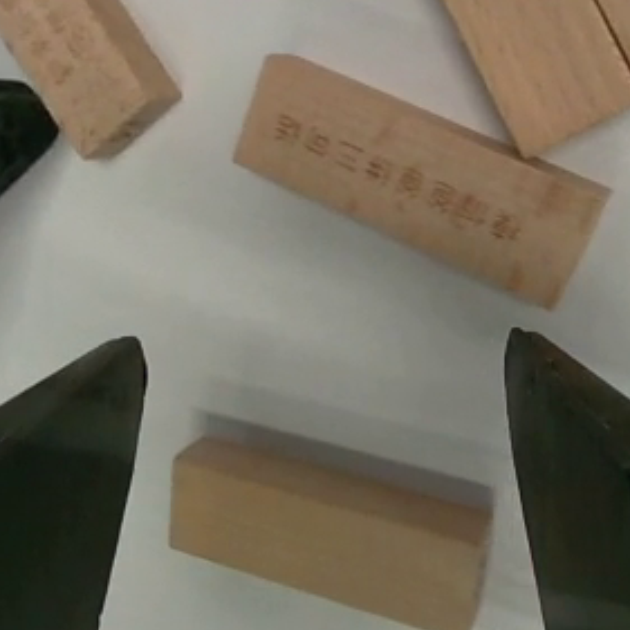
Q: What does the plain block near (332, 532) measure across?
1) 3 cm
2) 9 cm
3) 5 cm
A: 1
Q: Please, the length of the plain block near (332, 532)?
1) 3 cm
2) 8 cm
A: 2
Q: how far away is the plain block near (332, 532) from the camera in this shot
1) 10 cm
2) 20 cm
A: 2
